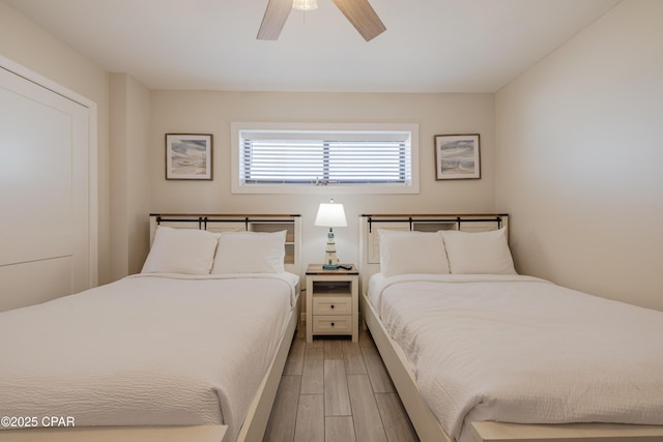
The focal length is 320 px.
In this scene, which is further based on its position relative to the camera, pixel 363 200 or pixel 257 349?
pixel 363 200

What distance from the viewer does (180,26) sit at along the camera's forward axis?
227cm

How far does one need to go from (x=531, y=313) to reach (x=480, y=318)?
0.32 meters

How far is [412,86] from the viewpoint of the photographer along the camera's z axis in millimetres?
3270

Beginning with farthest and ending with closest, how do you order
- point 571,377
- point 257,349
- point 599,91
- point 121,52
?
point 121,52 > point 599,91 > point 257,349 > point 571,377

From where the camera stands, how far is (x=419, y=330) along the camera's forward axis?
1.55m

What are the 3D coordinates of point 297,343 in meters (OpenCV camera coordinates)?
(-0.31, 1.11, 2.89)

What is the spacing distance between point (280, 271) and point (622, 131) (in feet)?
8.87

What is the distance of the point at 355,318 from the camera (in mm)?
2928

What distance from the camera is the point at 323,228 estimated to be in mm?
3428

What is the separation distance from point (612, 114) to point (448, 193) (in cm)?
156

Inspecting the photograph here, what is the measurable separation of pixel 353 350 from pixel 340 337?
312mm

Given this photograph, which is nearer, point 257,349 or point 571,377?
point 571,377

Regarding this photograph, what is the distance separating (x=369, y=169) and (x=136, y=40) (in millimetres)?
2384

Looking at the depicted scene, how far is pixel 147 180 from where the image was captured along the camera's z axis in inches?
132

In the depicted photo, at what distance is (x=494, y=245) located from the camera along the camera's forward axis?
2855 mm

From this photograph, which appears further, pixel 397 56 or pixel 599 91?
pixel 397 56

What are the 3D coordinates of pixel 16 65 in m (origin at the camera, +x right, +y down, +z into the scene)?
(-2.10, -1.03, 2.11)

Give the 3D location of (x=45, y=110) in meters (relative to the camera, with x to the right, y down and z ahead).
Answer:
(-2.11, -0.82, 2.34)

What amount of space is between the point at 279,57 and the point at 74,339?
2409 mm

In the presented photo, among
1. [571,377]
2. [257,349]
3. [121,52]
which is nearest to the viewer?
[571,377]

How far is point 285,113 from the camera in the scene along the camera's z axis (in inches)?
134

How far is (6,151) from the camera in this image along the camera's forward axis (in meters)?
2.09
